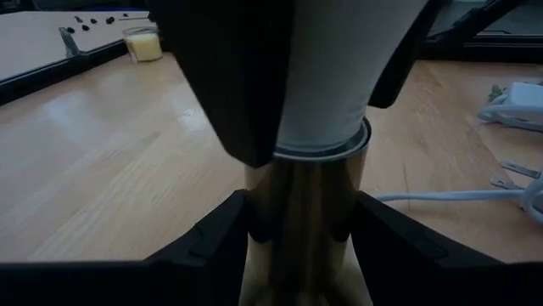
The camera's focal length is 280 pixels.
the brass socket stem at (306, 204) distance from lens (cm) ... 7.7
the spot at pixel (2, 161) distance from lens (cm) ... 21.1
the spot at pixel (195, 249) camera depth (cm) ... 6.2
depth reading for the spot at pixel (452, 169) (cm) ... 18.4
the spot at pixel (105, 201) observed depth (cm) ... 17.0
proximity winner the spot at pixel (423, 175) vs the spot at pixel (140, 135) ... spot at pixel (423, 175)
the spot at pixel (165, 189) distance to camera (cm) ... 17.8
